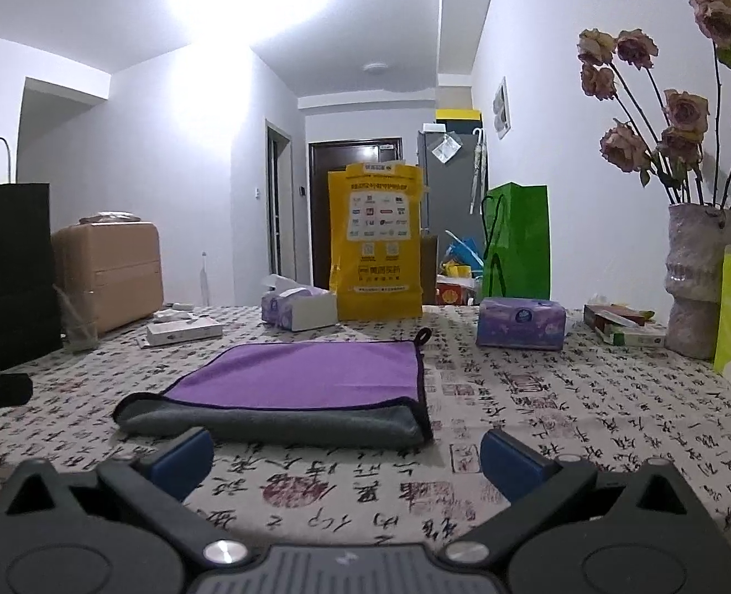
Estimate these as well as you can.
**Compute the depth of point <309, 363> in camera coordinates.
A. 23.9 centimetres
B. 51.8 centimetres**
B. 51.8 centimetres

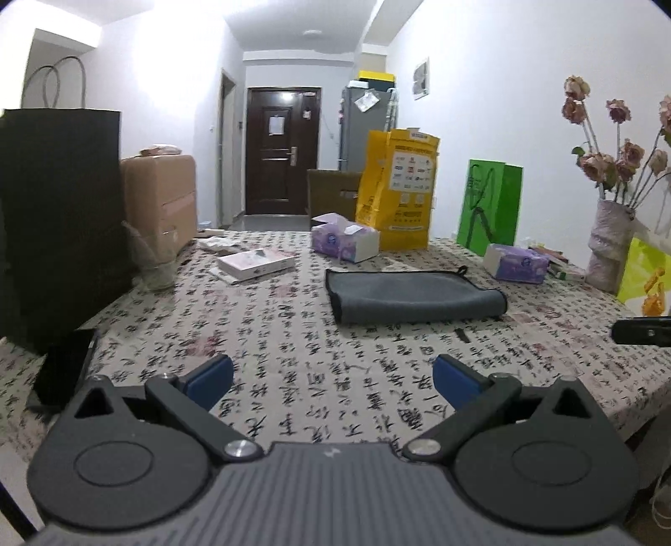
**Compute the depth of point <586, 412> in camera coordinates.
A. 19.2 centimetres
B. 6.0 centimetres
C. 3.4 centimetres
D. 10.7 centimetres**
B. 6.0 centimetres

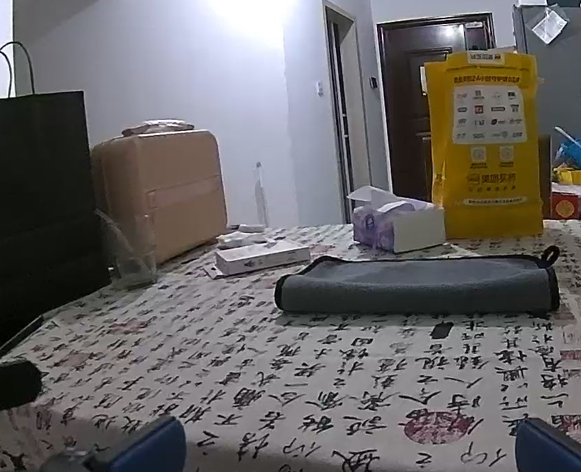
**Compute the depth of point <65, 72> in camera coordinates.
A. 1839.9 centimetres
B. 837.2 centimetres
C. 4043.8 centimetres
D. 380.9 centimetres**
D. 380.9 centimetres

